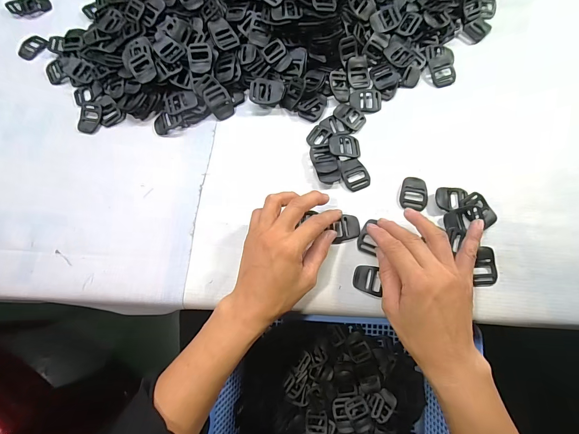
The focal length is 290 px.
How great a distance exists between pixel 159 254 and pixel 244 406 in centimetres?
25.4

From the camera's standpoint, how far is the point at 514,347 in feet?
2.16

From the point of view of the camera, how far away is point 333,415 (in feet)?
1.27

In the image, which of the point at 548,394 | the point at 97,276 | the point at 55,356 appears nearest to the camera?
the point at 97,276

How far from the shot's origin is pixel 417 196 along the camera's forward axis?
327 millimetres

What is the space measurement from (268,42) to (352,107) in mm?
134

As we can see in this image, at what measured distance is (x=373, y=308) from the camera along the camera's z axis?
295 millimetres

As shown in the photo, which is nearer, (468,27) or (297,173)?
(297,173)

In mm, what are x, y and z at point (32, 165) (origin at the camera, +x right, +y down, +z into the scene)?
(-316, -64, 363)

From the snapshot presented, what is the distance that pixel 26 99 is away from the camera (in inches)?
15.44

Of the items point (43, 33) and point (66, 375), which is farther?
point (66, 375)

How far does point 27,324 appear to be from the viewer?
929 millimetres

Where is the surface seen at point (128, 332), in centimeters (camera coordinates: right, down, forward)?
(-49.9, 35.8, 91.5)

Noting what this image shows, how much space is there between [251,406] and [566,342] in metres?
0.62

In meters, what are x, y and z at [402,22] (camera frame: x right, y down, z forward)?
(0.145, -0.249, 0.377)

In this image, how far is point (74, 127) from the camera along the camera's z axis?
37.3cm

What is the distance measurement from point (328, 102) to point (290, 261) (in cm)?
22.1

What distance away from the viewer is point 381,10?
38.0 cm

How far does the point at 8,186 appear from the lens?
34.8 centimetres

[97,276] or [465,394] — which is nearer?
[465,394]

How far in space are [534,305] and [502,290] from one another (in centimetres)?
3.2

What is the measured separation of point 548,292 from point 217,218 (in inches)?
13.89

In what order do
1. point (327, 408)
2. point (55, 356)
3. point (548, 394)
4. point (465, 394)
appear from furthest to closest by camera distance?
point (55, 356), point (548, 394), point (327, 408), point (465, 394)
